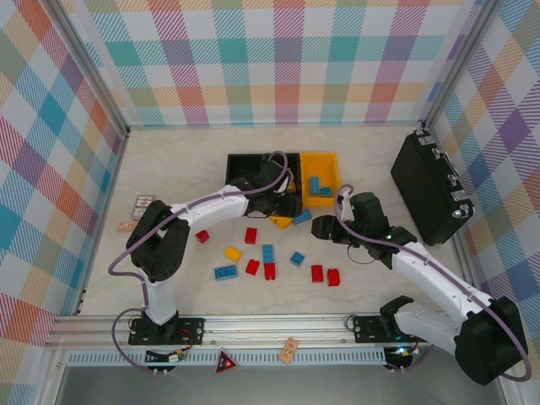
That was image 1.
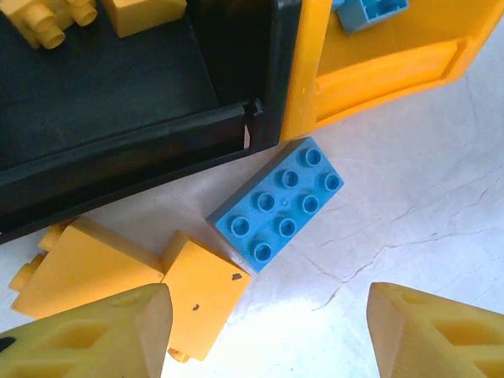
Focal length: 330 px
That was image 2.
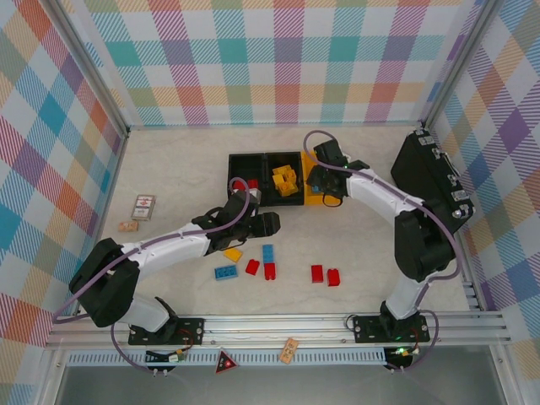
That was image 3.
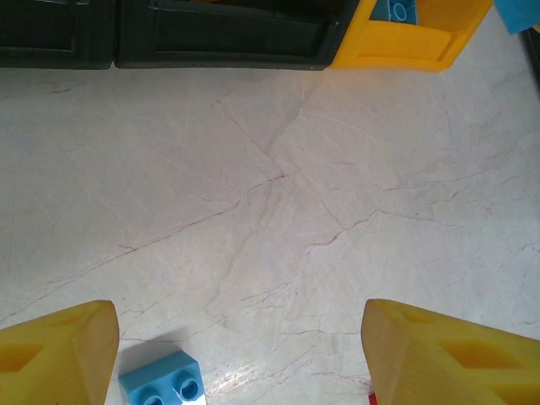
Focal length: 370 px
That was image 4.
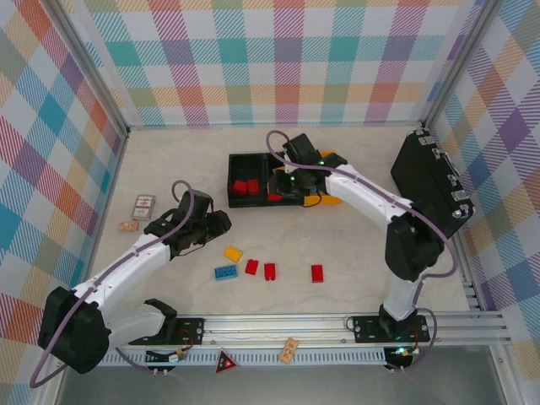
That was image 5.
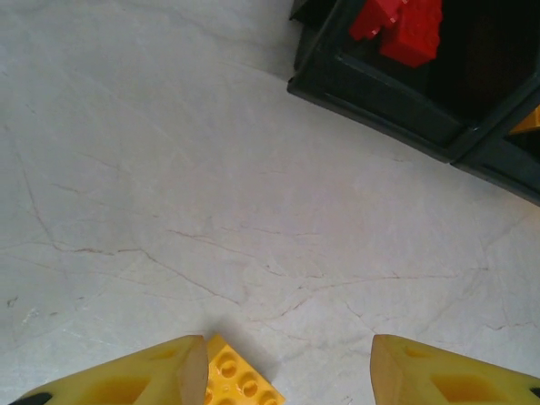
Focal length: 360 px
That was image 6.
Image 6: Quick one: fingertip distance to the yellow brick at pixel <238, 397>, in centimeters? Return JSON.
{"result_cm": 10.0}

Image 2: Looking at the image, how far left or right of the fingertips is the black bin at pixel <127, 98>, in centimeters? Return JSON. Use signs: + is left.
{"left_cm": 6.3}

